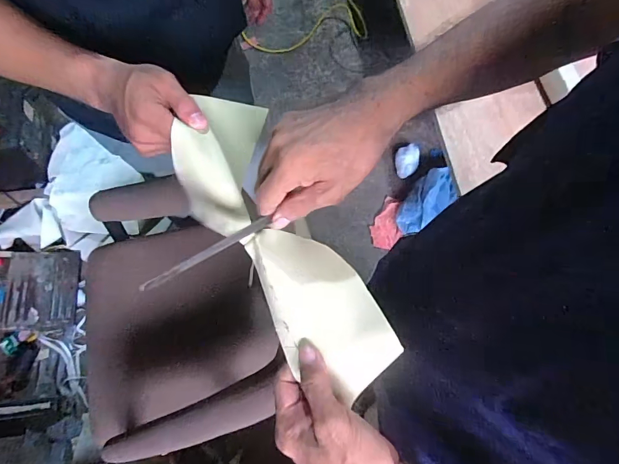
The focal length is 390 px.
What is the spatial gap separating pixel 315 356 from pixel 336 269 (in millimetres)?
78

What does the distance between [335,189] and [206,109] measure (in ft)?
0.68

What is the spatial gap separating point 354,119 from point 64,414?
1399 mm

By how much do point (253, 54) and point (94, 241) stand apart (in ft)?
3.60

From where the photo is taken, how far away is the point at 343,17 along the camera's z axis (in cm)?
194.0

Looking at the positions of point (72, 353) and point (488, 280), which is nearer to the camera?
point (488, 280)

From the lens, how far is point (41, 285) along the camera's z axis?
127.3cm

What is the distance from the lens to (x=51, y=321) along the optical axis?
1.25 meters

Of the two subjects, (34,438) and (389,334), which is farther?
(34,438)

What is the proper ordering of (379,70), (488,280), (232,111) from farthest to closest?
1. (379,70)
2. (232,111)
3. (488,280)

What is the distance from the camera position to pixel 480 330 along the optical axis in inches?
11.10

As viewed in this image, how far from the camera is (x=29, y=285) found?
4.145 ft

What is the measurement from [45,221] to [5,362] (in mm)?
501

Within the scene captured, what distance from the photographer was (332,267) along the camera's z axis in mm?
356

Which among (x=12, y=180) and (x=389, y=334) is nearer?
(x=389, y=334)

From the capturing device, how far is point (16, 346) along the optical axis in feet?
4.13

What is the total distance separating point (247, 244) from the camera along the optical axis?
1.174 ft

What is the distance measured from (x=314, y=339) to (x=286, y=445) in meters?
0.08

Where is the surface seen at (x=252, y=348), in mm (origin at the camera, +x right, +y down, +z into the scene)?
(-119, 241, 798)

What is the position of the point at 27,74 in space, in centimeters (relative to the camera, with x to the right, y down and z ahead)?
(-31.4, -17.6, 41.0)

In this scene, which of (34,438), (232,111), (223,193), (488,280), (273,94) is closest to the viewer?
(488,280)

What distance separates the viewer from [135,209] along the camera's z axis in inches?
33.12

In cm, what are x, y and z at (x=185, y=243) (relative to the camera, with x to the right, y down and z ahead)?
(-30.2, 2.9, 92.2)
